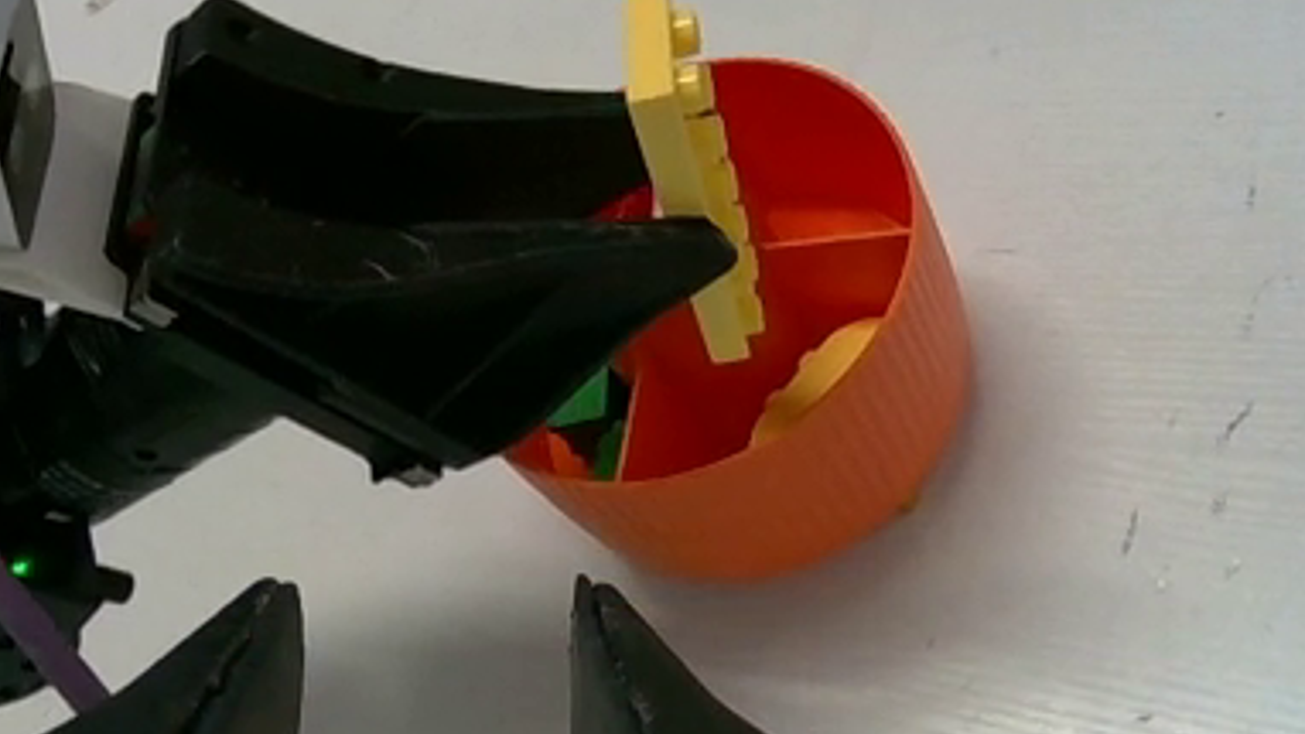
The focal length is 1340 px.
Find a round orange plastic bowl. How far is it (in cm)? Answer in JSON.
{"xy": [722, 500], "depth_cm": 36.6}
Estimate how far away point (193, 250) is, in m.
0.269
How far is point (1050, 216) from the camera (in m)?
0.445
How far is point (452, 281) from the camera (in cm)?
28.4
